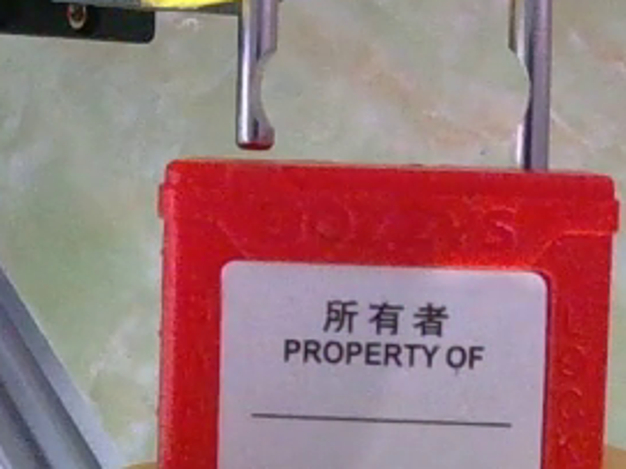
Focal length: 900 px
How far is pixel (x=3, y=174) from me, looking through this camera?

About 35.2 centimetres

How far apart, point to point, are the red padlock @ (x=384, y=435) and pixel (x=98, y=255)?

About 25.9 centimetres

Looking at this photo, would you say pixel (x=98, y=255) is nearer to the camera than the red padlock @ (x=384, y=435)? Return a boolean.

False

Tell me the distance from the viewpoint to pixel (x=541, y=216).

About 7.6 centimetres

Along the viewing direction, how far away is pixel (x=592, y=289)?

About 7.6 centimetres

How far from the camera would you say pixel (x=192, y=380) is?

About 7.7 centimetres

